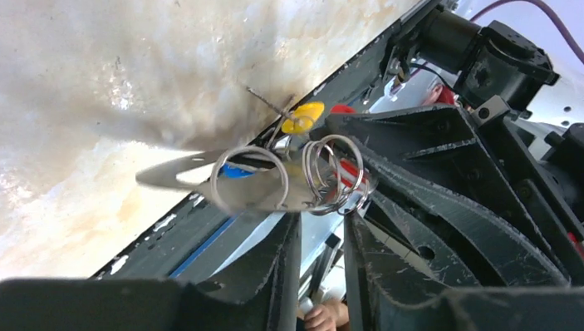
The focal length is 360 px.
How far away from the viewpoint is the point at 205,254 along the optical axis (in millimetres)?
283

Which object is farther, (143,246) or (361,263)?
(143,246)

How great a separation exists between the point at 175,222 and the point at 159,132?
7.8 centimetres

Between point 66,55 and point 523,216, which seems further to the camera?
point 523,216

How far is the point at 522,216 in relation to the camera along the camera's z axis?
157 mm

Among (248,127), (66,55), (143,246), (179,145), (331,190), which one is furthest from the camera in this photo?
(248,127)

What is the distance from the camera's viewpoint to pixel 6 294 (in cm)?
3.5

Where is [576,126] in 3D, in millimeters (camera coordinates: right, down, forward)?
(217, -29, 255)

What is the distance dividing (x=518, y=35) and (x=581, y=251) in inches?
12.07

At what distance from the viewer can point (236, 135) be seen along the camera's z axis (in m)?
0.231

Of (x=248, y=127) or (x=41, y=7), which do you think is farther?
(x=248, y=127)

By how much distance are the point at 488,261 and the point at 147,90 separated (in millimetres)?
167

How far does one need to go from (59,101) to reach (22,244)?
0.204ft

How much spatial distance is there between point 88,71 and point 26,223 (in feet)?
0.207

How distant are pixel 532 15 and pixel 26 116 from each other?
0.728 metres

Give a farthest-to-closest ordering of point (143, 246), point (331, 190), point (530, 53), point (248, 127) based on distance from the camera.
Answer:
1. point (530, 53)
2. point (248, 127)
3. point (143, 246)
4. point (331, 190)

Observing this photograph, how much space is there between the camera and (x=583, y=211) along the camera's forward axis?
0.224 meters

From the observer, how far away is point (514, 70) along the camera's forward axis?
1.157ft

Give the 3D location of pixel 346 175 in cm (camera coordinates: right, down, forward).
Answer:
(2.3, 0.4, 14.7)

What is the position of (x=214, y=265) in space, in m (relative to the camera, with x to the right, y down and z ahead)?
(-0.017, 0.022, 0.081)

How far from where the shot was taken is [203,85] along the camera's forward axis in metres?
0.177

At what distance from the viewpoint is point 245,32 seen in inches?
7.03

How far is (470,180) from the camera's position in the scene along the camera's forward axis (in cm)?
17.3
